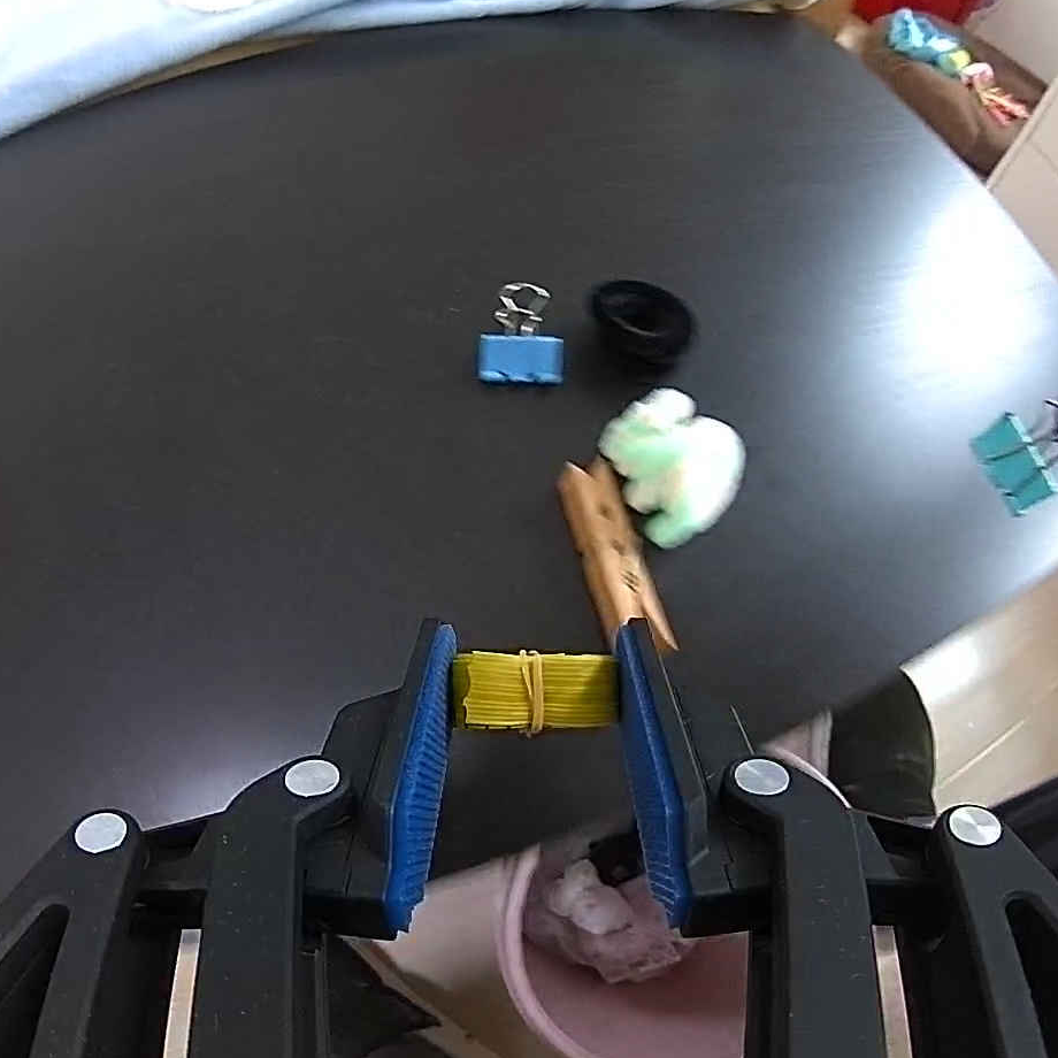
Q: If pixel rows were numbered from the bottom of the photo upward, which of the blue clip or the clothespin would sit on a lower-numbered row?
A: The clothespin
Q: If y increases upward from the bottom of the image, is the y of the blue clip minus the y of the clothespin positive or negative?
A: Positive
